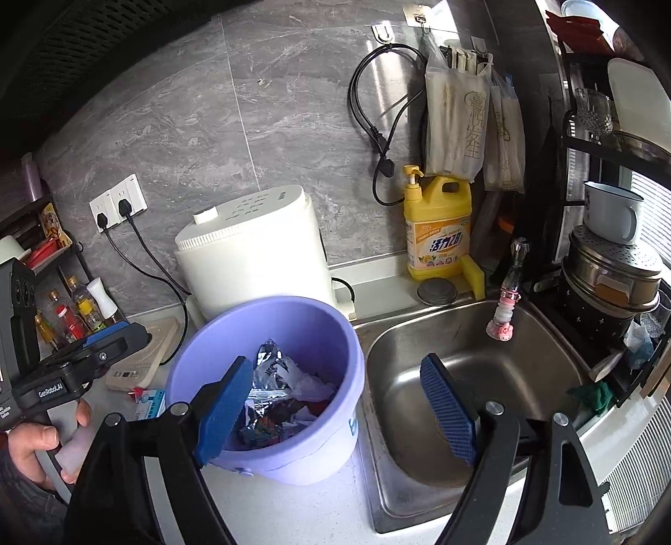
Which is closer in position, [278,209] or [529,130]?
[278,209]

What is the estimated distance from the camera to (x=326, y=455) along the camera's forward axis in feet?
0.670

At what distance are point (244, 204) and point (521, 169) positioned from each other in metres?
0.519

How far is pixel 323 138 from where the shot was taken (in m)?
0.423

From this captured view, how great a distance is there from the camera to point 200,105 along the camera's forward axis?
34.7cm

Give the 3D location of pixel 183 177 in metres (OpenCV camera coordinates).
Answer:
(-0.307, -0.222, 0.418)

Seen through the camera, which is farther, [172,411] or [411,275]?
[411,275]

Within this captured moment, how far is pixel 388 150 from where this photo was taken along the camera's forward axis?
44.1cm

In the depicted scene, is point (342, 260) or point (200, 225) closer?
point (200, 225)

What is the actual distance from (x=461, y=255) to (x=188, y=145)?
0.602 meters

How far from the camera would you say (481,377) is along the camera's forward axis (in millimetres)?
473

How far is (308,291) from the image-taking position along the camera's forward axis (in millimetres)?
333

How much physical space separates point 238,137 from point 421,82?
1.215 feet

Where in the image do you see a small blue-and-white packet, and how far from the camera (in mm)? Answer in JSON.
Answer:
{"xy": [151, 400], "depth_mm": 353}

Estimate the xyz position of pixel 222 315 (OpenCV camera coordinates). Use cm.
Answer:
(-13.3, 3.3, 28.3)

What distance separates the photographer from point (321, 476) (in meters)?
0.229

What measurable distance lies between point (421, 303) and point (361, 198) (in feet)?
0.787

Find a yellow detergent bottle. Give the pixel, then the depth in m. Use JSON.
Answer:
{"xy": [438, 229], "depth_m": 0.457}

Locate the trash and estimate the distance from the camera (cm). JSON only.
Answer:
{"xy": [289, 385], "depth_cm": 27.9}

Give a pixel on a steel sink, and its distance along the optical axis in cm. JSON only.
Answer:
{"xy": [474, 377], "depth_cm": 47.9}

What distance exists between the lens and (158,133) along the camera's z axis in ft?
1.169
